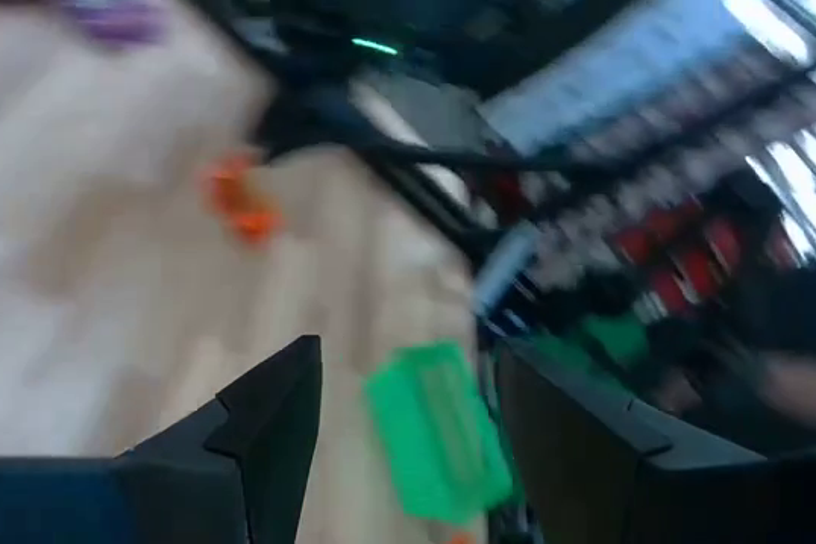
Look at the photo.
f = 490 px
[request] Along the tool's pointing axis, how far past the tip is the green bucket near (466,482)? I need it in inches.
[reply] 10.1 inches
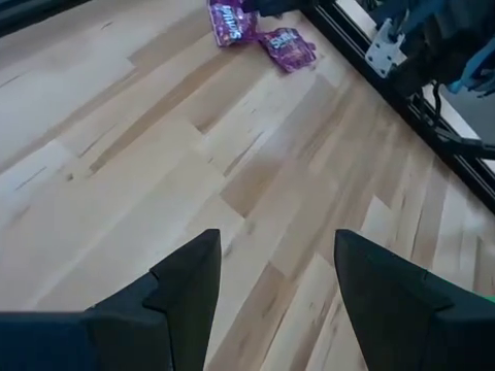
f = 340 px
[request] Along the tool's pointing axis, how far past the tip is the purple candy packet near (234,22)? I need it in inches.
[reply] 15.3 inches
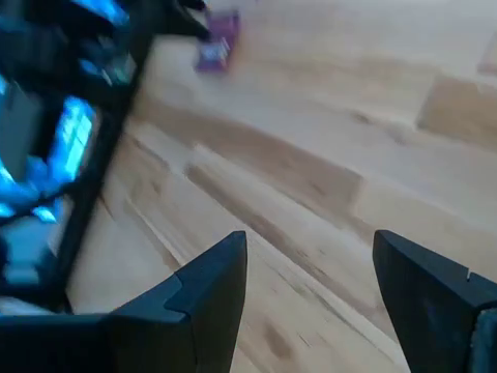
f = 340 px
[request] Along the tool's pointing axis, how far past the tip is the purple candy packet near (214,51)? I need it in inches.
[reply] 13.2 inches
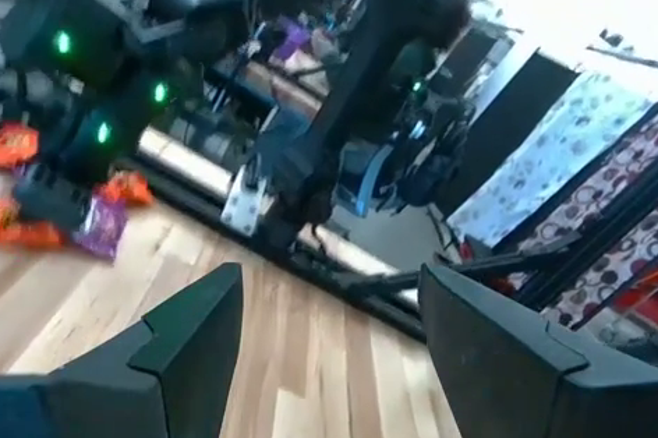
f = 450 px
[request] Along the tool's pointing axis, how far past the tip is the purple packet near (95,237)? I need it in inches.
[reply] 13.4 inches
